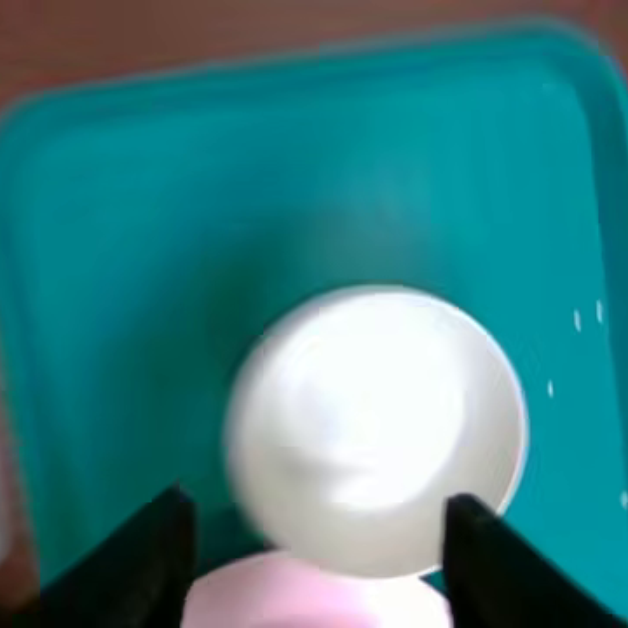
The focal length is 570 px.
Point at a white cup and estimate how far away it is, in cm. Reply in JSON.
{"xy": [379, 421], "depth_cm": 25.5}
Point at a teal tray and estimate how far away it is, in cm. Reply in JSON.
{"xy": [201, 194], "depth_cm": 26.8}
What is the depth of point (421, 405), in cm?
25.4
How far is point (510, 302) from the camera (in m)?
0.278
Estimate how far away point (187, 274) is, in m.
0.270
